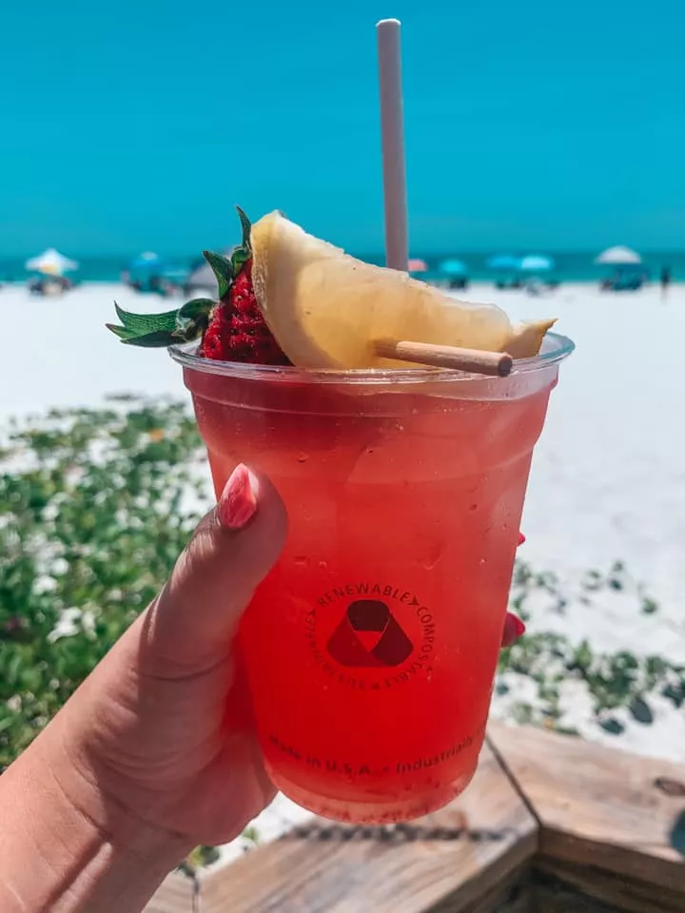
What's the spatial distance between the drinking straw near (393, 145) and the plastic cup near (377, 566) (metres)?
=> Estimated: 0.111 metres.
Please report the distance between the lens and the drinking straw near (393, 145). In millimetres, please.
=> The depth is 323 millimetres.
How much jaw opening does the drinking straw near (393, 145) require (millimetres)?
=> roughly 5 millimetres
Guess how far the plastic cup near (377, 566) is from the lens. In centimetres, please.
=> Estimated at 29.2 centimetres.
